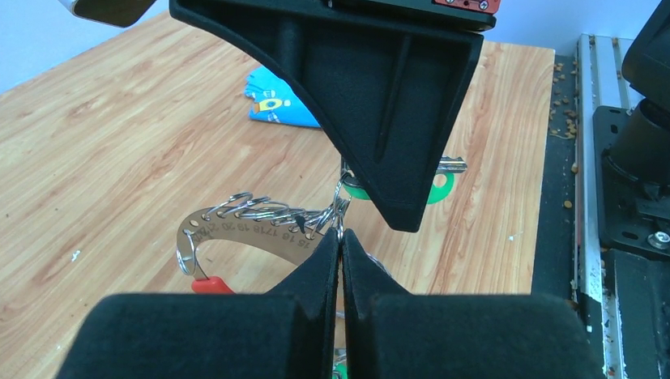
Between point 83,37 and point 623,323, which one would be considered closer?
point 623,323

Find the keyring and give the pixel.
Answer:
[236, 227]

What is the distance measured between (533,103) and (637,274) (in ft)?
0.753

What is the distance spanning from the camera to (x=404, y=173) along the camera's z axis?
138 mm

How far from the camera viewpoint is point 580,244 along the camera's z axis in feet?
0.933

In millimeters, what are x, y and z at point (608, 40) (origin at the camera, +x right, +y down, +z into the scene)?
(409, -224, 507)

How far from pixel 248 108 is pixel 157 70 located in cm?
19.8

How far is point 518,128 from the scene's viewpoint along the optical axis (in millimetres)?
379

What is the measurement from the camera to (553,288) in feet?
0.876

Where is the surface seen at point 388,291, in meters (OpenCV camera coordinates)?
(0.013, 0.024, 0.081)

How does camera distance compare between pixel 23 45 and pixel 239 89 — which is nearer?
pixel 239 89

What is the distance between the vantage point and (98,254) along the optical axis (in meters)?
0.302

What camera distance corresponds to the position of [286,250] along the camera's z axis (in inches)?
7.18

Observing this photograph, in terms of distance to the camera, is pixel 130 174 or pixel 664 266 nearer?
pixel 664 266

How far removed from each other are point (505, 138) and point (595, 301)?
0.184 m

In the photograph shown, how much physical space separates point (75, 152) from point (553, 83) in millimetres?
609

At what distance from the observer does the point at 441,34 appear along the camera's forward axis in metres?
0.108

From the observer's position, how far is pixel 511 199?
1.020ft
